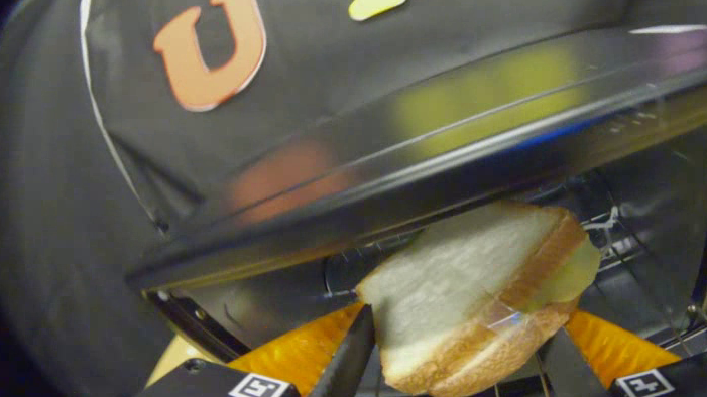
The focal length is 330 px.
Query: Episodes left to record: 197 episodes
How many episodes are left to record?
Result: There are 197 episodes left to record.
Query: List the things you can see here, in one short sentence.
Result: There is bread, a gripper with orange fingers, a dark oven with a glass door, a wire rack, and an orange letter-shaped piece on a dark surface.
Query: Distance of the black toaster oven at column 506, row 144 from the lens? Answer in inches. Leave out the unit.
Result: 2.8
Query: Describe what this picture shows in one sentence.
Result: A gripper with orange fingers holds a piece of bread at the opening of a dark oven with a wire rack inside.
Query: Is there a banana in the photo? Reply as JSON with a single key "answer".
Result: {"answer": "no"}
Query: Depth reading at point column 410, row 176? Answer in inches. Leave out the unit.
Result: 3.2
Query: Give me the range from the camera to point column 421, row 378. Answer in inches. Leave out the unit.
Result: 4.6
